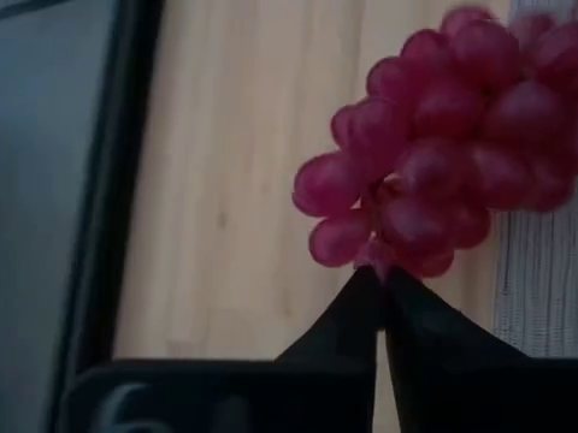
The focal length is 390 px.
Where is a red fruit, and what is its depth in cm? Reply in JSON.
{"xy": [485, 48], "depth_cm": 10.6}
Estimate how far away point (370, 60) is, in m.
0.175
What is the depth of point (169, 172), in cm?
21.5
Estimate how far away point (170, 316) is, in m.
0.200
